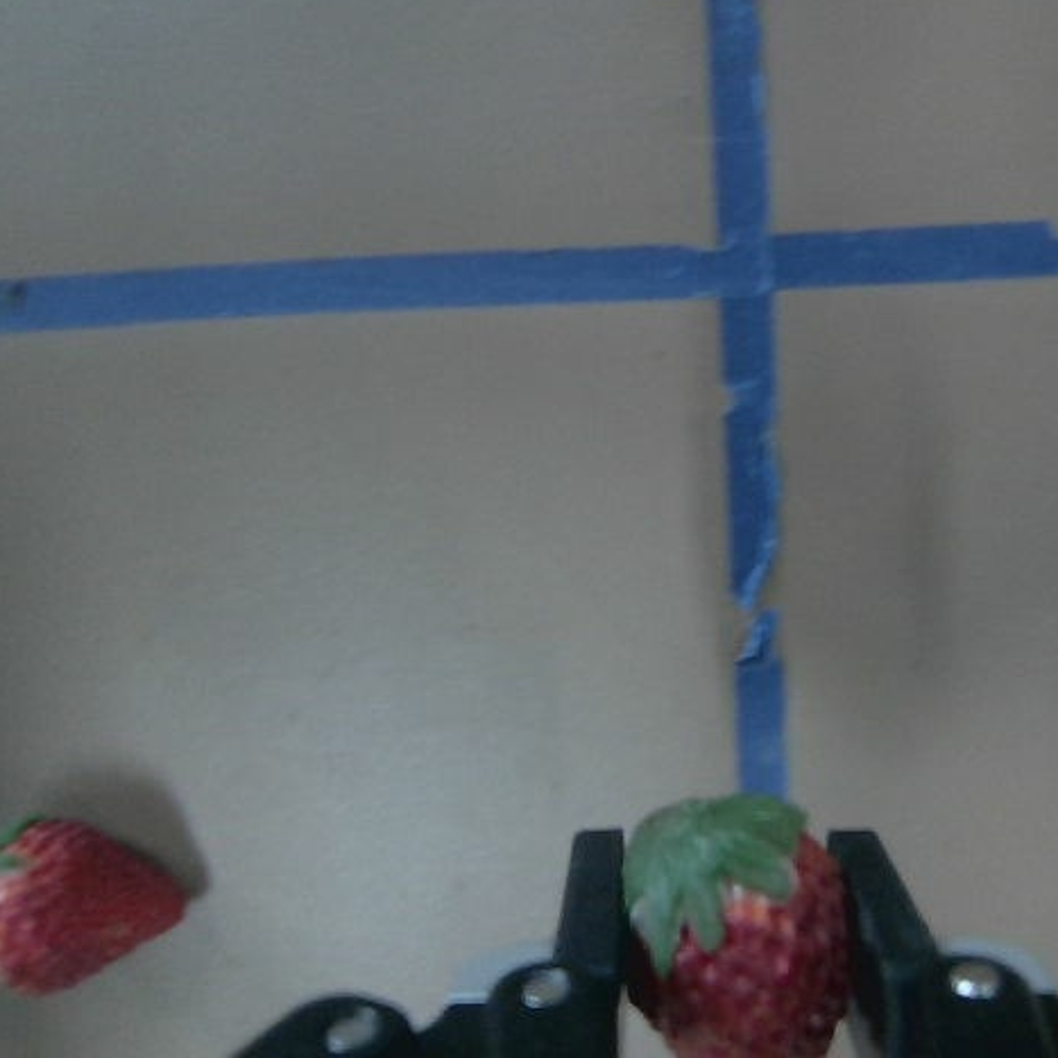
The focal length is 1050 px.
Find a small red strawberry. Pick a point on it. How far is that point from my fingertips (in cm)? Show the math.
Where the fingertips would meet: at (726, 896), depth ≈ 16.0 cm
Small red strawberry: at (57, 900), depth ≈ 18.9 cm
Forward = object depth - fingertip depth = 18.9 - 16.0 = 2.9 cm
Right of the fingertips ≈ -11.8 cm
Down from the fingertips ≈ 1.1 cm
Straight-line distance = sqrt(forward^2 + right^2 + down^2) = sqrt(2.9^2 + (-11.8)^2 + 1.1^2) = 12.2 cm
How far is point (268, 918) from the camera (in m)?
0.211
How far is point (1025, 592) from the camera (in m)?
0.193
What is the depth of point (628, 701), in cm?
20.0
